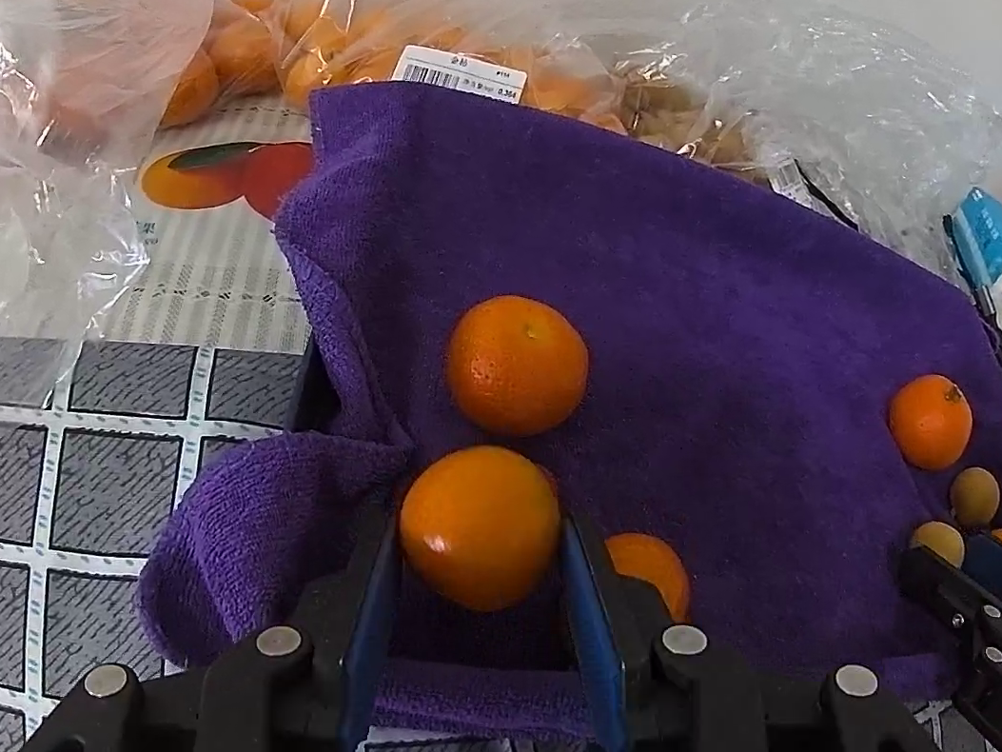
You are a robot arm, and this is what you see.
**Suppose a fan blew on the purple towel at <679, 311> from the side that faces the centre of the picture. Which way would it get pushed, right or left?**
right

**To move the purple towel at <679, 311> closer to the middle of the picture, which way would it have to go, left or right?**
left

